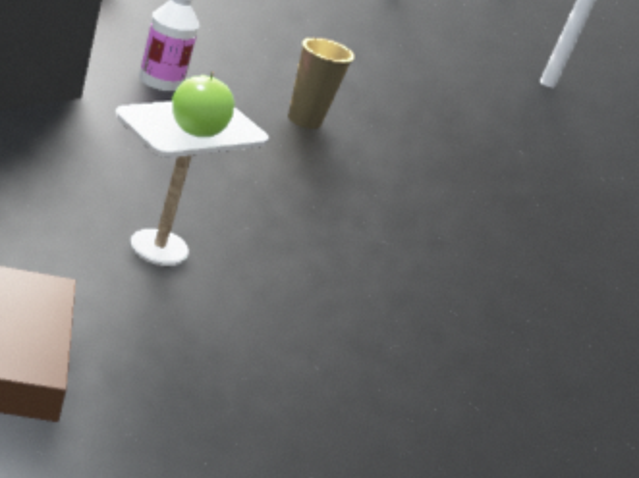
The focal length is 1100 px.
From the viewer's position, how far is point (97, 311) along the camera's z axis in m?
1.067

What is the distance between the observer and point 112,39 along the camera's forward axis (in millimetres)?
1642

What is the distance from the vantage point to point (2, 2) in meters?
1.266

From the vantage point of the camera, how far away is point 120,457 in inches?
35.73

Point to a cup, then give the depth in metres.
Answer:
(317, 81), 1.531 metres

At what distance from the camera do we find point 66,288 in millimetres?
1018

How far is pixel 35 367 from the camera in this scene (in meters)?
0.910

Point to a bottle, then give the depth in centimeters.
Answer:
(170, 43), 150.6 centimeters

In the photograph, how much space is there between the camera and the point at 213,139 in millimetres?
1098

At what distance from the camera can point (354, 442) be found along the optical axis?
102.3 cm
